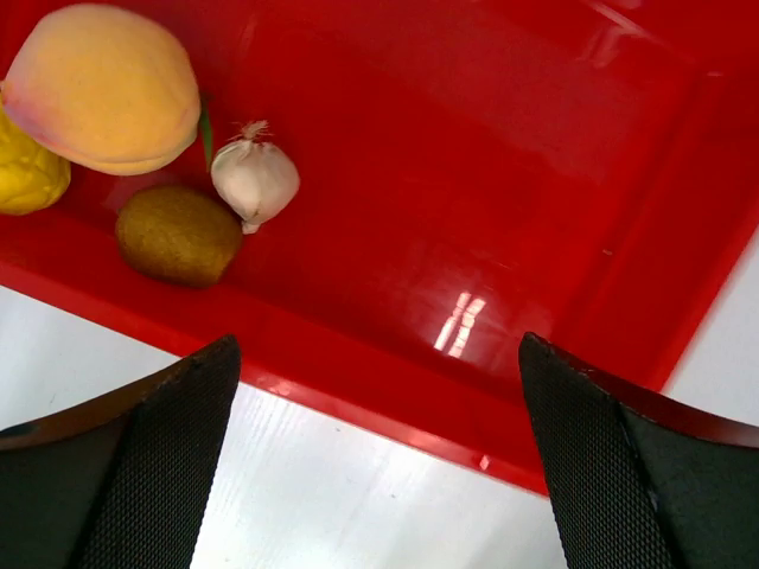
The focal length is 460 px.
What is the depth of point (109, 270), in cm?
25.3
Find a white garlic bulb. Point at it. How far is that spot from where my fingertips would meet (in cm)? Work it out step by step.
Where the fingertips would meet: at (376, 337), depth ≈ 14.9 cm
White garlic bulb: at (254, 174), depth ≈ 25.2 cm
Ahead = object depth − fingertip depth = 25.2 − 14.9 = 10.3 cm
Right of the fingertips ≈ -6.8 cm
Down from the fingertips ≈ -7.7 cm
Distance = √(ahead² + right² + down²) = √(10.3² + (-6.8)² + (-7.7)²) = 14.5 cm
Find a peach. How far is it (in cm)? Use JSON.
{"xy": [101, 88], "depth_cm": 20.9}
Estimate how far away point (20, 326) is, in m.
0.30
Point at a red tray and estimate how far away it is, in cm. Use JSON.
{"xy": [520, 166], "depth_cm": 29.6}
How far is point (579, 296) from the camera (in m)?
0.31
